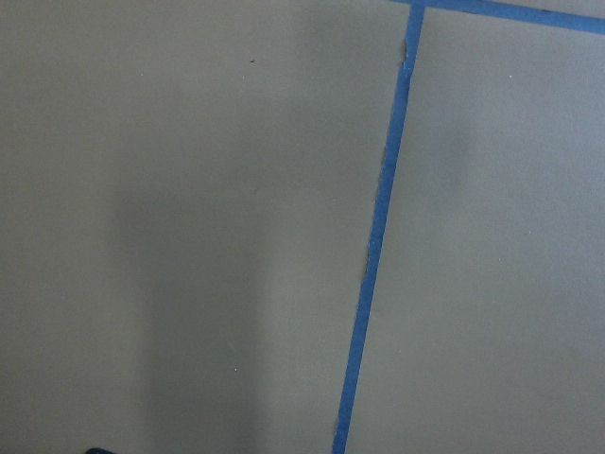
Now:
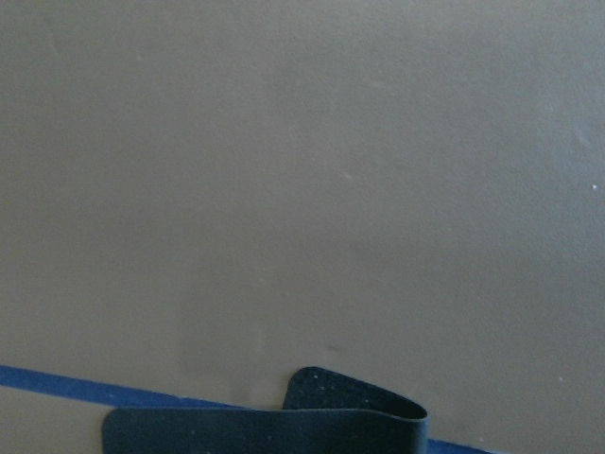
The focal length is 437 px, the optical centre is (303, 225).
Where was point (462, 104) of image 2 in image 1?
[177, 317]
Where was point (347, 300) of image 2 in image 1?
[114, 412]
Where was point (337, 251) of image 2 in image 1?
[109, 387]
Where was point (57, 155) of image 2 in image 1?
out of view
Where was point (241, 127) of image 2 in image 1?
[57, 315]
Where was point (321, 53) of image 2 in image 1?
[103, 280]
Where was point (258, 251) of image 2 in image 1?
[66, 383]
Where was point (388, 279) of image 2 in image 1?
[135, 403]
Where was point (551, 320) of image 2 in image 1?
[215, 428]
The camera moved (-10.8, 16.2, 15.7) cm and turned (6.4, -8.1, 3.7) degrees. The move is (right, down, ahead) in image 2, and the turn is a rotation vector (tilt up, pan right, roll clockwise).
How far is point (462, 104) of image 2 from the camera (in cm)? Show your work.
Same point in image 1: (177, 317)
Lens distortion: small
Without the rotation = (177, 317) rotated by (-6.4, 8.1, -3.7) degrees = (247, 372)
Parallax in y = 372 − 104 = 268 px
Pixels from centre = 372 − 225 = 147 px
Depth = (focal length × move down − pixels from centre × move ahead) ÷ parallax = (437 × 16.2 − 147 × 15.7) ÷ 268 = (7079.4 − 2307.9) ÷ 268 = 4771.5 ÷ 268 = 17.8 cm
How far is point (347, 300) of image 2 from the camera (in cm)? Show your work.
Same point in image 1: (114, 412)
Lens distortion: small
Without the rotation = (114, 412) rotated by (-6.4, 8.1, -3.7) degrees = (189, 472)
Parallax in y = 472 − 300 = 172 px
Pixels from centre = 472 − 225 = 247 px
Depth = (focal length × move down − pixels from centre × move ahead) ÷ parallax = (437 × 16.2 − 247 × 15.7) ÷ 172 = (7079.4 − 3877.9) ÷ 172 = 3201.5 ÷ 172 = 18.6 cm
